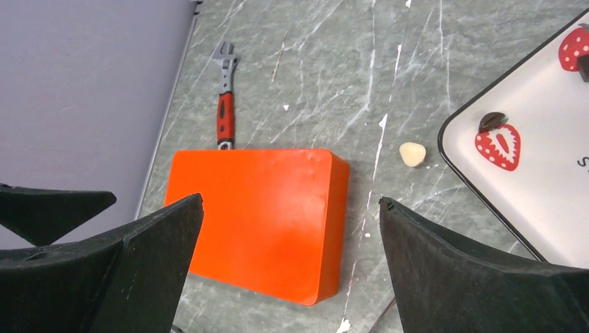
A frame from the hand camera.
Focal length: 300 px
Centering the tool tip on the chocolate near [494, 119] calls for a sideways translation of 240 millimeters to the right.
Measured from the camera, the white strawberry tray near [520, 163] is 346 millimeters away.
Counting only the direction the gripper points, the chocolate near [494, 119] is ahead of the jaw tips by 195 millimeters.
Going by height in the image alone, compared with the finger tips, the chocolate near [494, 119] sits higher.
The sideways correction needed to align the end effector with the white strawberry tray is 261 millimeters to the right.
